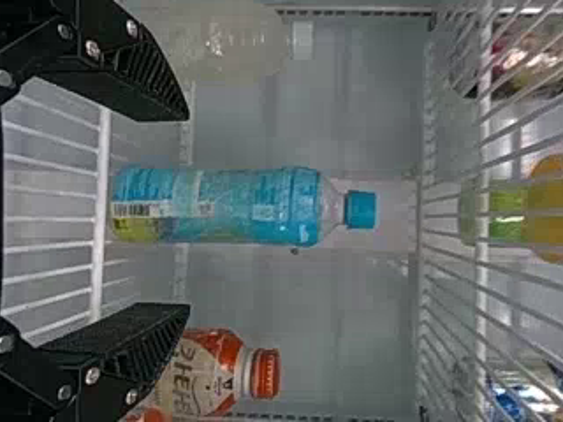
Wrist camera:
Of the two ends of the x-interval covering the blue-capped bottle seen at <271, 206> and the blue cap seen at <359, 199>, which, right or left, is set by the blue cap seen at <359, 199>?

right

For a close-range photo scan at the same distance, which of the blue cap seen at <359, 199> or the blue-capped bottle seen at <271, 206> would take fewer shots to cover completely?

the blue cap

If the blue cap seen at <359, 199> were set centered on the blue-capped bottle seen at <271, 206>, would some of the blue-capped bottle seen at <271, 206> still show around it when seen from above?

yes

Put a dot at the midpoint of the blue cap seen at <359, 199> and the blue-capped bottle seen at <271, 206>: is the blue-capped bottle seen at <271, 206> to the dot's right or left?

left

